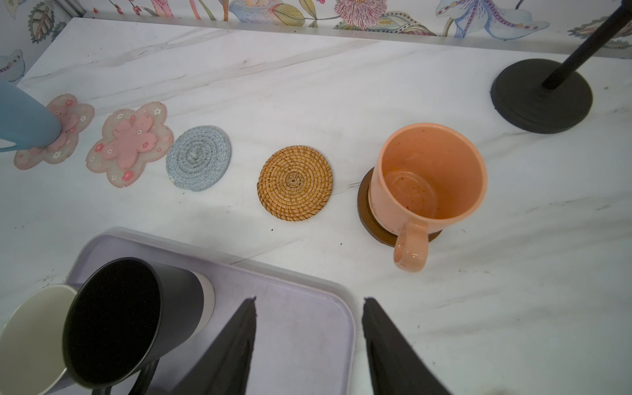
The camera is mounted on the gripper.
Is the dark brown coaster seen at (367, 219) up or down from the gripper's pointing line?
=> down
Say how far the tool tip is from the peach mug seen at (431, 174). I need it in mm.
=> 226 mm
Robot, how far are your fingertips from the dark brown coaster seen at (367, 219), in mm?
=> 197 mm
